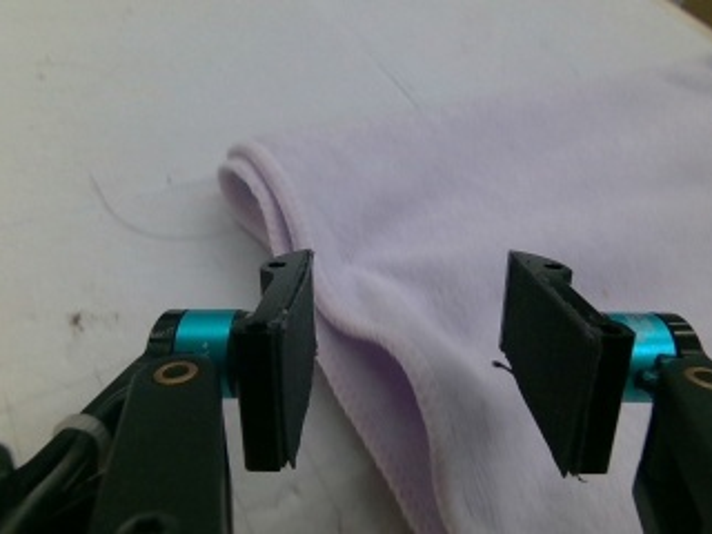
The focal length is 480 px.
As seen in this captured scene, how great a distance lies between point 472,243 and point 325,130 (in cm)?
7.3

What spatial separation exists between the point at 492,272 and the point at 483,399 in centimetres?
6.0

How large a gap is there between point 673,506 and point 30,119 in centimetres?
20.9

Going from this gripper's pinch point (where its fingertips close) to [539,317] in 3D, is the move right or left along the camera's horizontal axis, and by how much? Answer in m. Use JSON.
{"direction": "right", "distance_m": 0.023}

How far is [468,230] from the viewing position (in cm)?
18.4

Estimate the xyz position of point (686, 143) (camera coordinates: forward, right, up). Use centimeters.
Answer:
(26.0, 18.1, 6.8)

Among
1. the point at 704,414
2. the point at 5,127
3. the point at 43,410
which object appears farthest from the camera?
the point at 5,127

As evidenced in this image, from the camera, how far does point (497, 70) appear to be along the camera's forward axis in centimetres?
27.3

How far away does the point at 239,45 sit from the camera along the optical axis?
0.228 m

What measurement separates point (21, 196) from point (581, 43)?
34.0 centimetres

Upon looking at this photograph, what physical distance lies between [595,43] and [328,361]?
1.083ft

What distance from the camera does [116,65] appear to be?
0.199 metres

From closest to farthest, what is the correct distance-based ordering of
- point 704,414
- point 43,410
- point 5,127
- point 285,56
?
1. point 704,414
2. point 43,410
3. point 5,127
4. point 285,56

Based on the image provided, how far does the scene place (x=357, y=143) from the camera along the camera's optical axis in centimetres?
19.2

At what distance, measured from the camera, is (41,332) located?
128 millimetres

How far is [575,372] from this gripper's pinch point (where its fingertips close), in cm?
4.5

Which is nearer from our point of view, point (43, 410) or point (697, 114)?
point (43, 410)

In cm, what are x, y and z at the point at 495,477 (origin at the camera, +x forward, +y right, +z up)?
(11.1, 3.2, -4.9)

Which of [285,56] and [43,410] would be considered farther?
[285,56]

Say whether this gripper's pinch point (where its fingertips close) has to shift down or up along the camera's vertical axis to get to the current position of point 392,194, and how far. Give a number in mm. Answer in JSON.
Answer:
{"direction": "up", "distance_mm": 35}

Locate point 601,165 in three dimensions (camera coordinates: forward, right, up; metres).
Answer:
(0.232, 0.120, 0.049)

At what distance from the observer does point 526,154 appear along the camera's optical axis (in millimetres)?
222

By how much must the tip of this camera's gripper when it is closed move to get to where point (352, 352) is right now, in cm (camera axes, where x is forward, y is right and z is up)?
(0.5, -1.2, -1.4)

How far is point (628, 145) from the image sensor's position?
0.247 m

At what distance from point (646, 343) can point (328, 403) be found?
0.073 metres

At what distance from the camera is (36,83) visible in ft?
0.600

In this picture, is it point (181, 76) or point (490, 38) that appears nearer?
point (181, 76)
